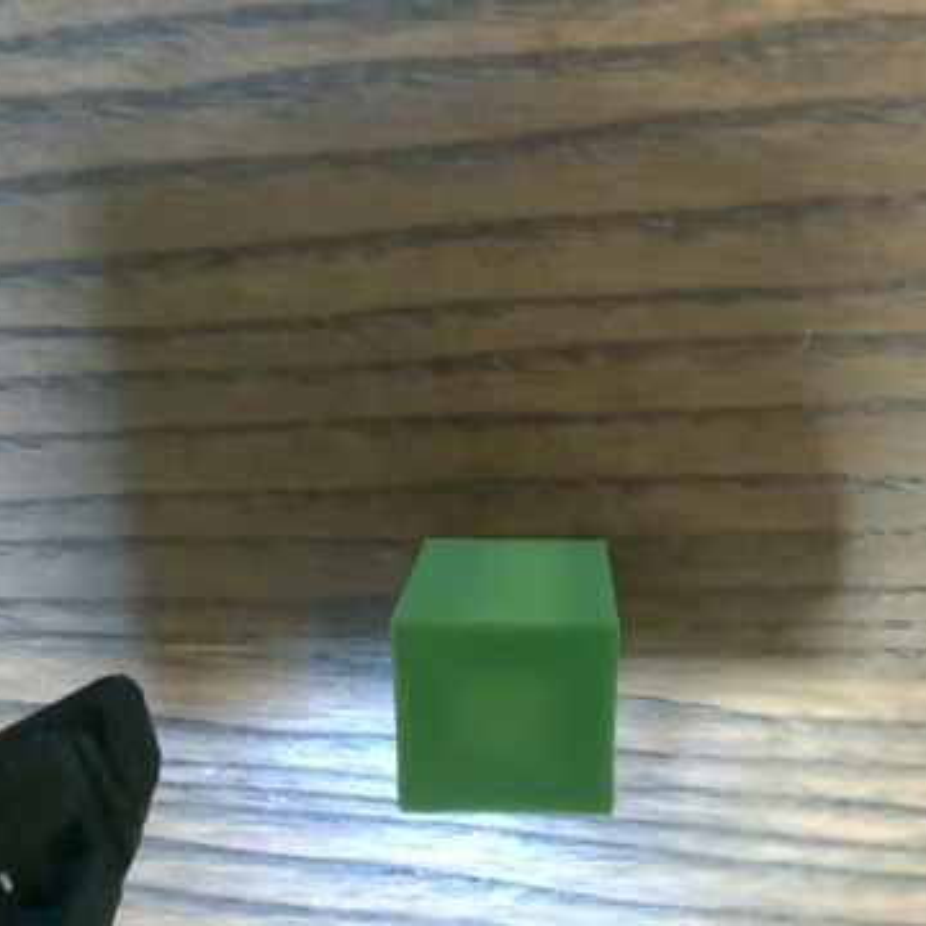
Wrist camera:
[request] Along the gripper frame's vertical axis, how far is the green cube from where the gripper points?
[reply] Up: 1.3 centimetres
